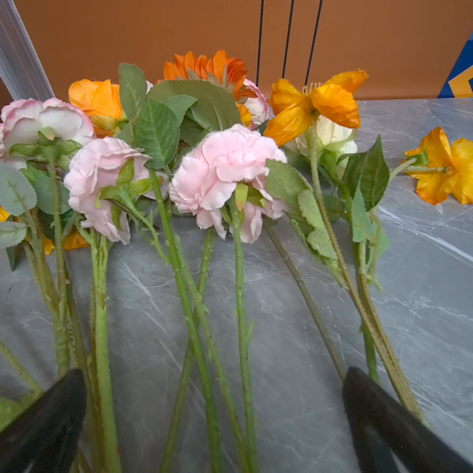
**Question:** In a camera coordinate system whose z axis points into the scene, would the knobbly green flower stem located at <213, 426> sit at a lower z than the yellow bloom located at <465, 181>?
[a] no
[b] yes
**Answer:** b

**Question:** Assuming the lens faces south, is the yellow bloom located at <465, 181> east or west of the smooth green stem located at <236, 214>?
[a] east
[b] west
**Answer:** b

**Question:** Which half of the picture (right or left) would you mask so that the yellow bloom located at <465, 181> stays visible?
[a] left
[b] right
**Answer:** a

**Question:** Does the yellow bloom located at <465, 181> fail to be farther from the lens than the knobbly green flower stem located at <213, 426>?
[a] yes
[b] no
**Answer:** b

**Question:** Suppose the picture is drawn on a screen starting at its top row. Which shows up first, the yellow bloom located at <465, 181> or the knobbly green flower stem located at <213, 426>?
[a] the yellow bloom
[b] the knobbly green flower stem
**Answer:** a

